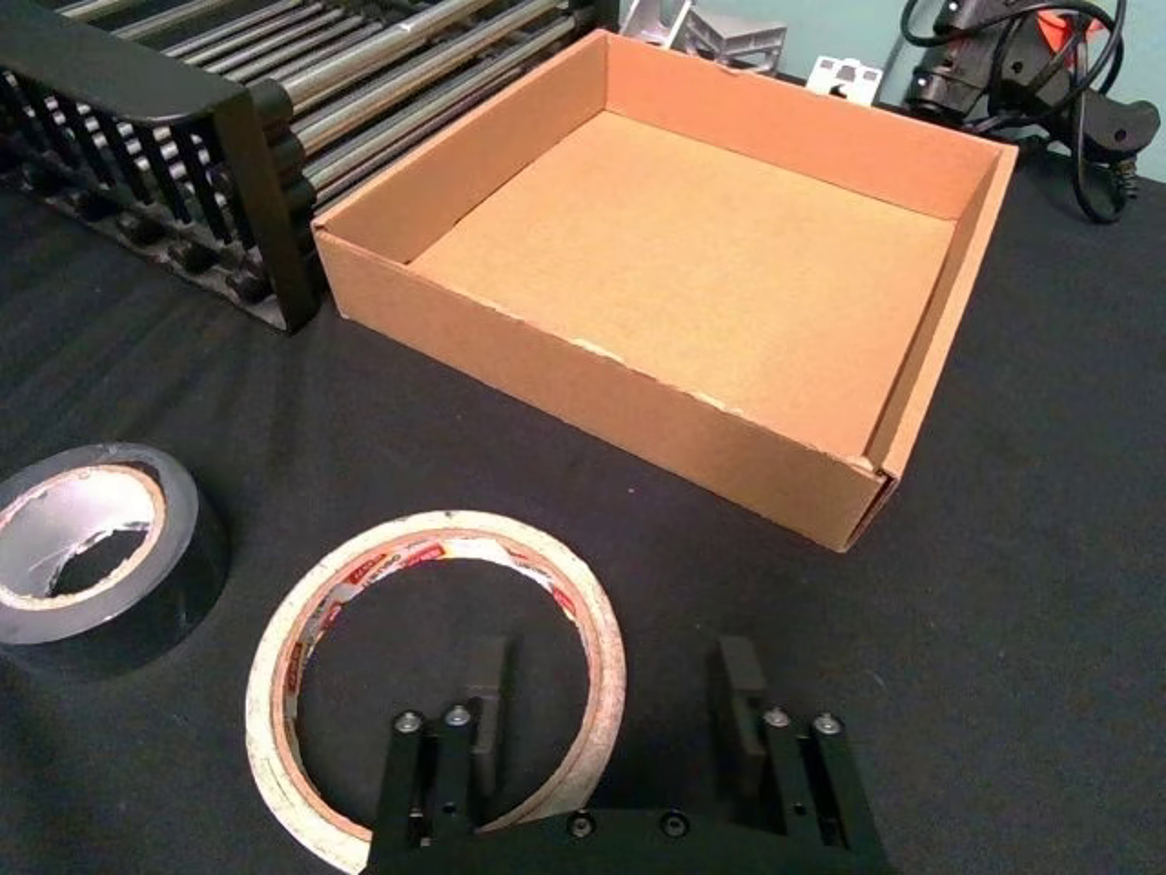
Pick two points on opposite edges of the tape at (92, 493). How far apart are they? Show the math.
True size ≈ 6.2 cm
Edges: (113, 443), (113, 673)
Size in the image = 673 - 443 = 230 px
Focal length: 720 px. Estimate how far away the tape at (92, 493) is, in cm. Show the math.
Depth = focal length · true size / size in the image = 720 · 6.2 / 230 = 19.4 cm
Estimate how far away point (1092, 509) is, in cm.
22.7
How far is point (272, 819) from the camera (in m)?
0.164
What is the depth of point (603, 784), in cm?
17.2
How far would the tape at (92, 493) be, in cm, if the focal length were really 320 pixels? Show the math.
Depth = focal length · true size / size in the image = 320 · 6.2 / 230 = 8.6 cm
